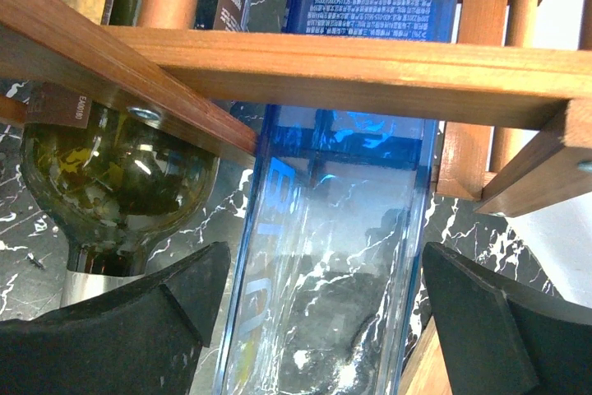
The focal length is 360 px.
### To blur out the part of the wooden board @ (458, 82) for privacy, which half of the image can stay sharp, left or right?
left

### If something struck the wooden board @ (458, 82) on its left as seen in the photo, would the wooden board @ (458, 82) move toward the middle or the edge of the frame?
the edge

